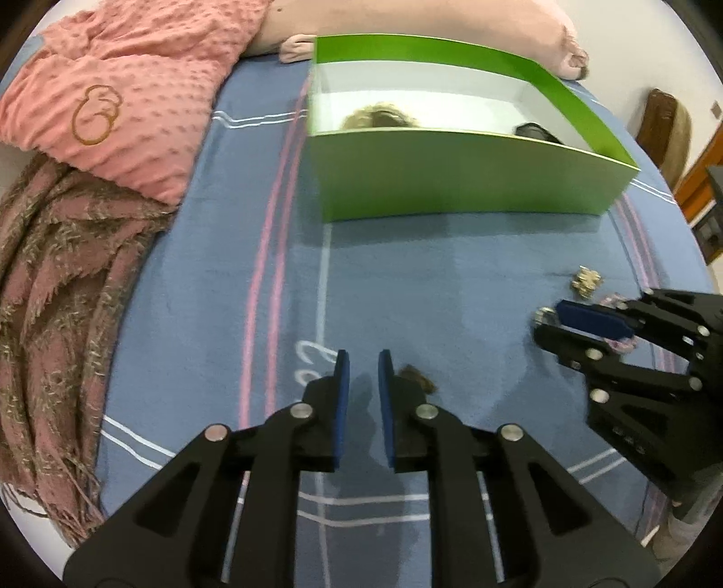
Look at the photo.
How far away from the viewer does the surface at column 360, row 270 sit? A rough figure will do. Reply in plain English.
169 mm or so.
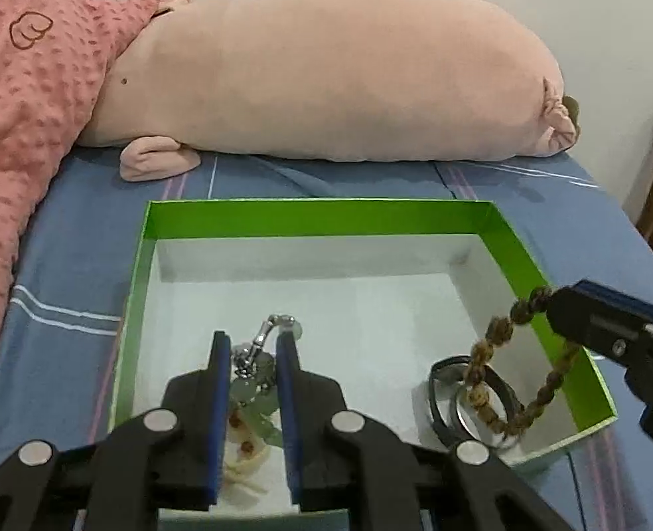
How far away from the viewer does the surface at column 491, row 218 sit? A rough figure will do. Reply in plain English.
326 mm or so.
